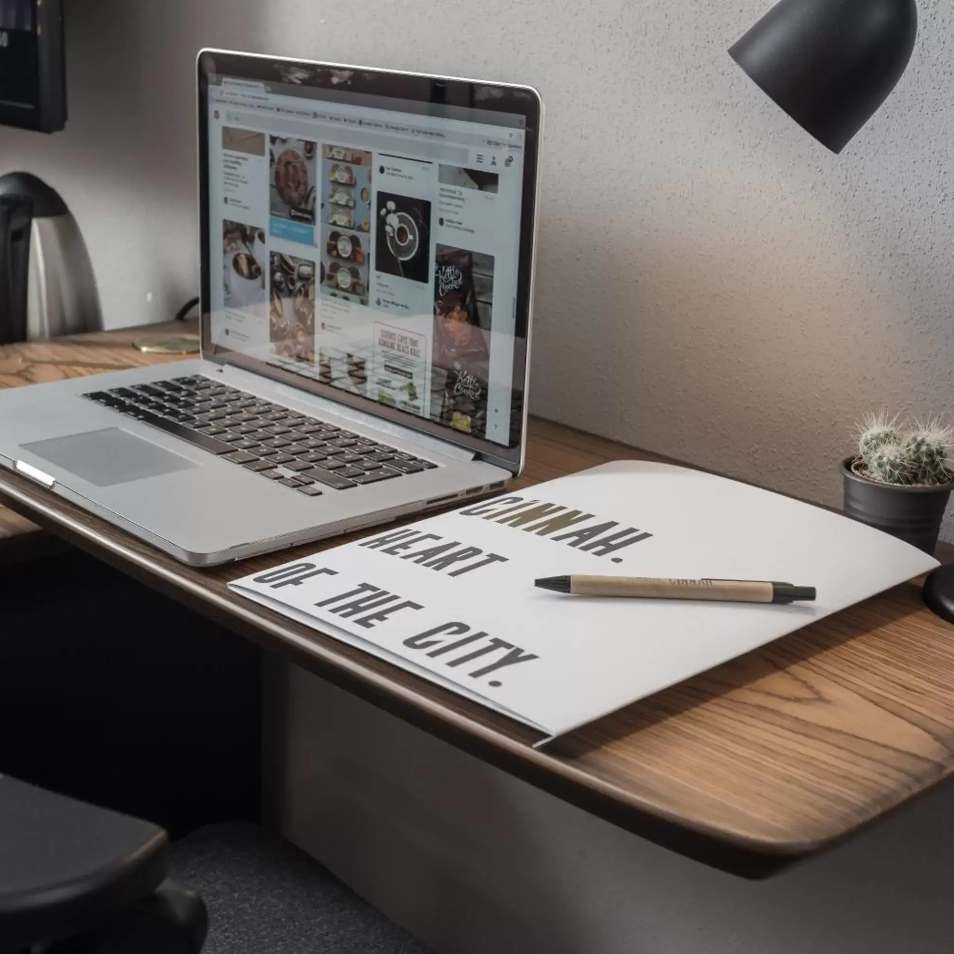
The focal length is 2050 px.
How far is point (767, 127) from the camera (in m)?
1.344
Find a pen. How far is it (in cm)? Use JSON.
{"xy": [680, 588], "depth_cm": 114.0}
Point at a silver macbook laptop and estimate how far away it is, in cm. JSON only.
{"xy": [311, 321], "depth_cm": 145.7}
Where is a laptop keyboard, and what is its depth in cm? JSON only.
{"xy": [263, 435], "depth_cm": 140.8}
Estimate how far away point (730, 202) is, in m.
1.375
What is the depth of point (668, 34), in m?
1.381
